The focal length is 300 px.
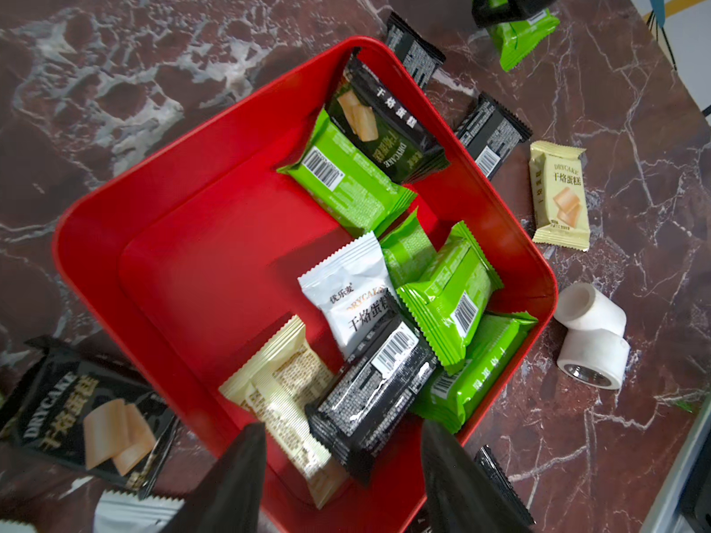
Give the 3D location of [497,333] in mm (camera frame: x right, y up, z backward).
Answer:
(81, -36, -177)

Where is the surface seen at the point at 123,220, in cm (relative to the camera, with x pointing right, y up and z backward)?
(-11.3, 2.1, -14.0)

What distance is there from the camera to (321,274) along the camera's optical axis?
167 mm

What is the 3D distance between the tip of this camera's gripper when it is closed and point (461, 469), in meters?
0.038

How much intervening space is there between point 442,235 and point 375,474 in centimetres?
15.2

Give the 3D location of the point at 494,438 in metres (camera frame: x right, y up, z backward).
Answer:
(0.100, -0.116, -0.220)

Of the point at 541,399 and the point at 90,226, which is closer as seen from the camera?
the point at 90,226

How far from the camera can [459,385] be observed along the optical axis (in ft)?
0.536

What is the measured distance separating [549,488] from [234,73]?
356 millimetres

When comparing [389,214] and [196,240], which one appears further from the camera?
[389,214]

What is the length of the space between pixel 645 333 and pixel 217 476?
1.202 ft

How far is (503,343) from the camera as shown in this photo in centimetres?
17.2

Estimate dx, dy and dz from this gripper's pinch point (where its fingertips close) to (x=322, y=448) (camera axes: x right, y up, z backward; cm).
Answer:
(-1.4, -4.4, -6.8)

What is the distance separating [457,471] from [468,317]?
0.381ft

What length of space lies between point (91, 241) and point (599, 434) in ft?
1.193

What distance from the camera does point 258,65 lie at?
0.664ft

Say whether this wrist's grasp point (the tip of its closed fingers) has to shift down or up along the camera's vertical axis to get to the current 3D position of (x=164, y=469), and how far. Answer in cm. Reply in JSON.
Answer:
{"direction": "down", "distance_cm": 5.0}

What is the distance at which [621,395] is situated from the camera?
0.264 meters

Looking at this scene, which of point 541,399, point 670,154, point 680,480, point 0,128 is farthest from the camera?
point 670,154

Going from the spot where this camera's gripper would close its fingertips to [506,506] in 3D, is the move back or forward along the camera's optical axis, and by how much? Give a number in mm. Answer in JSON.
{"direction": "back", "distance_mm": 32}

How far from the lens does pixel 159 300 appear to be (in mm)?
161

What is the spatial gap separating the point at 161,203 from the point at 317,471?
15.9 cm

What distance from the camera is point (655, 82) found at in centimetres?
35.1

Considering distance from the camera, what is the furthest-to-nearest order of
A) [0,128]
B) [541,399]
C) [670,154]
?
1. [670,154]
2. [541,399]
3. [0,128]

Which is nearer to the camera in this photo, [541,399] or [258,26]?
[258,26]

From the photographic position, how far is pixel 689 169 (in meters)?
0.346

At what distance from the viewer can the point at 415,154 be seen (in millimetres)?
178
